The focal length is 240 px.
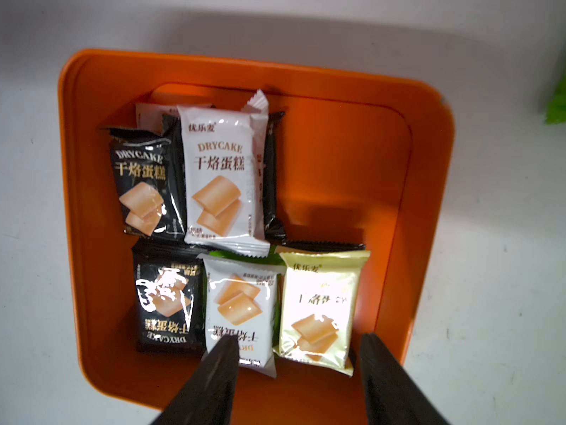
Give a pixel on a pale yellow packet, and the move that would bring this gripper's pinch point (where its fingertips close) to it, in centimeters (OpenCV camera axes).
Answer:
(318, 309), offset (1.6, 0.5, 4.9)

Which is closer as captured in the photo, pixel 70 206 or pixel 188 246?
pixel 70 206

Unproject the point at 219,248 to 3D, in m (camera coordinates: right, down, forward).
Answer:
(-0.040, 0.021, 0.156)

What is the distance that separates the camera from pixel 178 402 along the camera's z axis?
0.064m

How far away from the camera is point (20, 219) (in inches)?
8.31

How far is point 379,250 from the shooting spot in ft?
0.528

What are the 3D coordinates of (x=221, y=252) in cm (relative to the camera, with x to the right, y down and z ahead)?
(-3.9, 2.4, 15.7)

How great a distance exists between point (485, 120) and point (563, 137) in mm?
44

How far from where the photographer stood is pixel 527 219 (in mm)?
141

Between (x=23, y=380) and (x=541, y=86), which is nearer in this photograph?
(x=541, y=86)

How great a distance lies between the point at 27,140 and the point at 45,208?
0.051 meters

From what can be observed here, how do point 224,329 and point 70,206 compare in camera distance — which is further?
point 224,329

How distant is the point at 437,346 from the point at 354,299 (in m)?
0.086

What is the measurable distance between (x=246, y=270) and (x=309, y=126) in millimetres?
95

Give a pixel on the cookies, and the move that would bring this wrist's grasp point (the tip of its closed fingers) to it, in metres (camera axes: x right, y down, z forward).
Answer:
(220, 176), offset (-0.042, -0.069, 0.045)

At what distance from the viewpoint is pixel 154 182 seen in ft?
0.485

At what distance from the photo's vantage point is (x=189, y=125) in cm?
13.7

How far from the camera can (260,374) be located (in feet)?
0.553

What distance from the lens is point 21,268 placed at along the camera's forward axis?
22.1 cm
